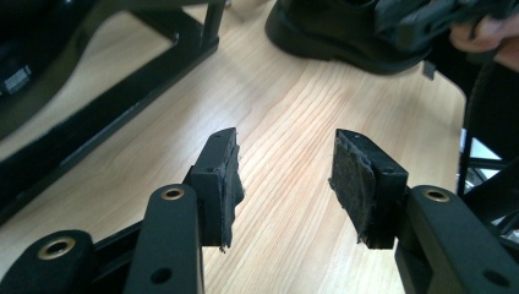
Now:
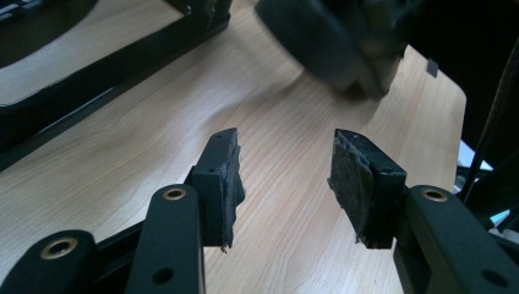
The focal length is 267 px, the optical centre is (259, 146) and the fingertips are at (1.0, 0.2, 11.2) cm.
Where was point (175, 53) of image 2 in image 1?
[166, 85]
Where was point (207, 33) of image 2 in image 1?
[197, 59]
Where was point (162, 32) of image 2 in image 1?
[151, 64]
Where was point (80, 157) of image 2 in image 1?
[75, 204]
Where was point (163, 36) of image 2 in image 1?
[152, 68]
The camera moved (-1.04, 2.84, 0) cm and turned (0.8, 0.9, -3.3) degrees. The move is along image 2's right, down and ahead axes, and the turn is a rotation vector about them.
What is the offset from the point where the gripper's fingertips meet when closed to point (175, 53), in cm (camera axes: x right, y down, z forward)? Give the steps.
Match in image 1: (166, 85)
Lens distortion: small
With the camera's turn undone = (166, 85) rotated by (-0.8, -0.9, 3.3) degrees = (165, 83)
Shift in y = 83 - 53 = 30 px
Pixels from centre = 83 - 146 = -63 px
Depth = (focal length × move down - pixels from centre × move ahead) / shift = (267 × 2.84 - (-63) × 0) / 30 = (758.28 - 0) / 30 = 758.28 / 30 = 25.3 cm
Right of the camera = (x - centre x) × depth / focal length = (175 - 259) × 25.3 / 267 = -8.0 cm
Down from the camera = (y - centre y) × depth / focal length = (53 - 146) × 25.3 / 267 = -8.8 cm
From the fingertips = (right, down, depth) - fingertips = (-8.0, -8.8, 25.3) - (1.0, 0.2, 11.2) = (-9.0, -9.0, 14.1) cm
Between the fingers? no
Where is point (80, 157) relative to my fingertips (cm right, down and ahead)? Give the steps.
Match in image 1: (75, 204)
Lens distortion: small
With the camera's turn undone = (75, 204) rotated by (-0.8, -0.9, 3.3) degrees = (65, 198)
Shift in y = 198 - 157 = 41 px
Pixels from centre = 198 - 146 = 52 px
Depth = (focal length × move down - pixels from centre × move ahead) / shift = (267 × 2.84 - 52 × 0) / 41 = (758.28 - 0) / 41 = 758.28 / 41 = 18.5 cm
Right of the camera ≈ -12.6 cm
Down from the camera ≈ 0.7 cm
From the fingertips = (right, down, depth) - fingertips = (-12.6, 0.7, 18.5) - (1.0, 0.2, 11.2) = (-13.6, 0.5, 7.3) cm
Between the fingers? no
